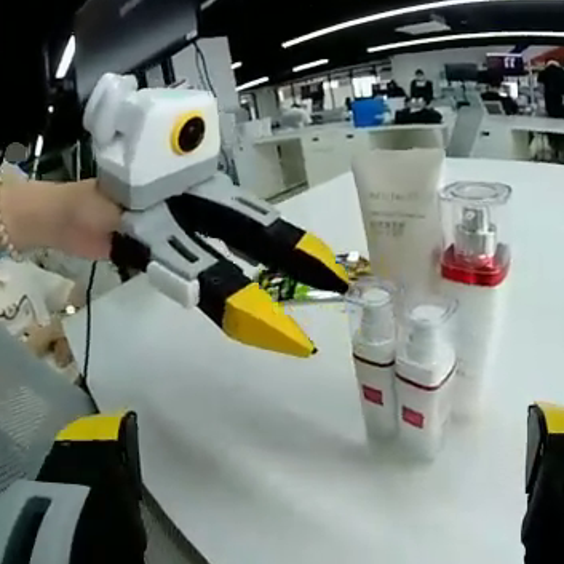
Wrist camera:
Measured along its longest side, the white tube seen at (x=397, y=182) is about 85mm.
